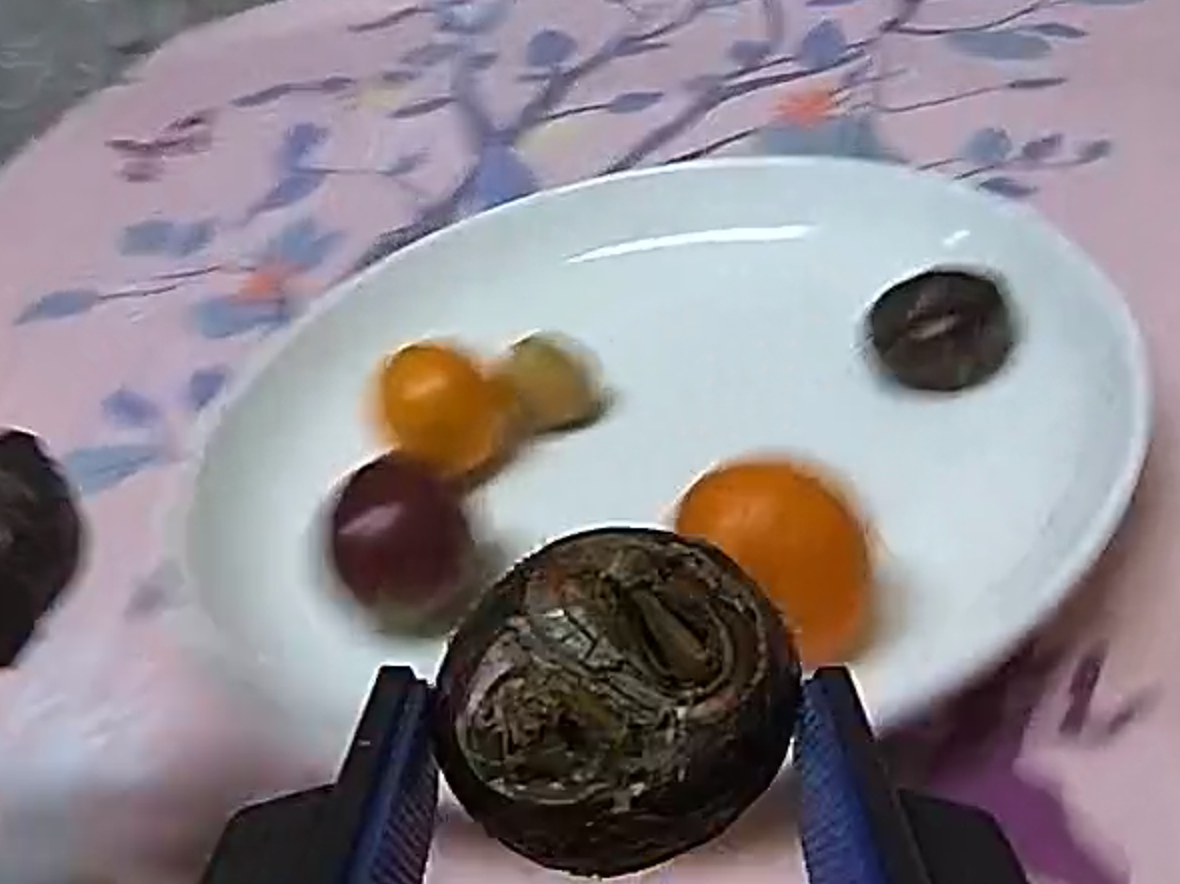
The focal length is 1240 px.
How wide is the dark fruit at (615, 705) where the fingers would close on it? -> 0.036m or so.
